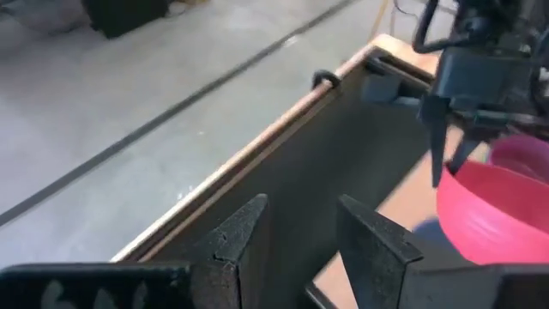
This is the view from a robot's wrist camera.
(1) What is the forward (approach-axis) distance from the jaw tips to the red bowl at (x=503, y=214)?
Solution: Roughly 0.098 meters
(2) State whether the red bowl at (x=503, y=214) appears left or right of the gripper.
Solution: Right
